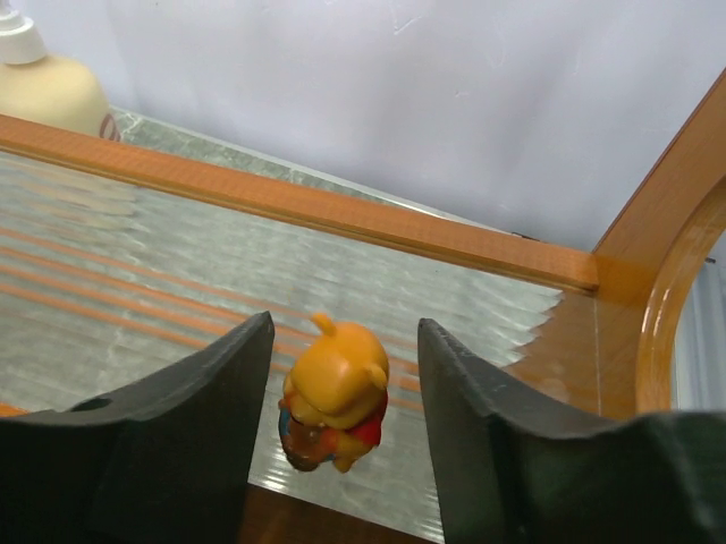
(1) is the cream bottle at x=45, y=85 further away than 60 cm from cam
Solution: no
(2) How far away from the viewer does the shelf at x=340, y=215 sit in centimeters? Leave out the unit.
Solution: 18.8
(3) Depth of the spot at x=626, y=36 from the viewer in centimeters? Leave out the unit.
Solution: 31.3
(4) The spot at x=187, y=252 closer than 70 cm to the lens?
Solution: yes
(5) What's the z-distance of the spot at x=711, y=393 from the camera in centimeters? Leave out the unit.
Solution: 32.7
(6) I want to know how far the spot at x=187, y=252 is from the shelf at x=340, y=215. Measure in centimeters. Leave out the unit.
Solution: 23.4
